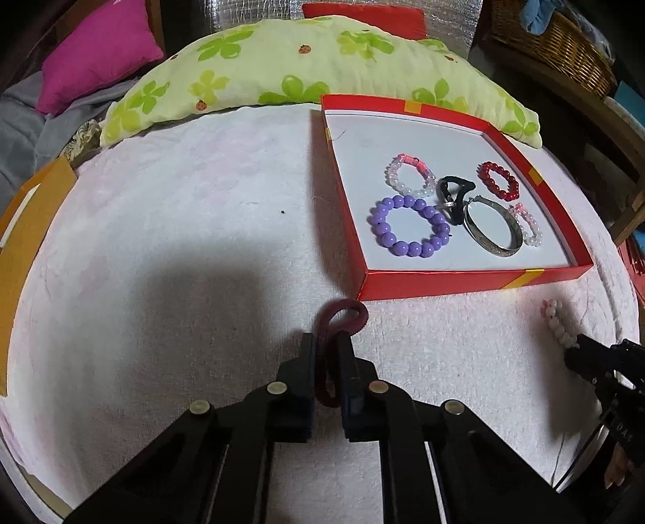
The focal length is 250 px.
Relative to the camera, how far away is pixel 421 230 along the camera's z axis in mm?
165

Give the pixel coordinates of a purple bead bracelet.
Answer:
(408, 230)

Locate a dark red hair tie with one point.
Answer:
(342,319)

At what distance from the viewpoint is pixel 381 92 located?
288 mm

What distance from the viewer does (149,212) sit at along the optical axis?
0.174 m

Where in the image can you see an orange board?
(29, 226)

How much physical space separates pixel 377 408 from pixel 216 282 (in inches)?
4.65

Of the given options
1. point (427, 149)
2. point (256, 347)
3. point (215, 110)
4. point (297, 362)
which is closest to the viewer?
point (297, 362)

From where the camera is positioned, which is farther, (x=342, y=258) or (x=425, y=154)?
(x=425, y=154)

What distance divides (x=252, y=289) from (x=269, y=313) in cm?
1.9

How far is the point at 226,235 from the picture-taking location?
0.163 m

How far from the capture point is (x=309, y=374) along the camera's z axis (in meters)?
0.088

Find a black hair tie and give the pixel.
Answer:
(453,195)

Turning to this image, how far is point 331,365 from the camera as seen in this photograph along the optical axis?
0.115 m

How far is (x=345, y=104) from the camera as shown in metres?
0.258

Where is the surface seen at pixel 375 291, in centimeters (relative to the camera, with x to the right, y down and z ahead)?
(2.9, 0.8, 13.1)

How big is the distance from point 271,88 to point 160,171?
0.643ft

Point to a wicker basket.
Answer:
[564, 49]

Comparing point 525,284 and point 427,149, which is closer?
point 525,284

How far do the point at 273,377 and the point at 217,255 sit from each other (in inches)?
3.44

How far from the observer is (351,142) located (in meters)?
0.224

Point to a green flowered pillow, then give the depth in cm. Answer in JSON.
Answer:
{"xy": [307, 67], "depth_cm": 25.7}

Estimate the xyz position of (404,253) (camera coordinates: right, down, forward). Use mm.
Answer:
(52, -15, 151)
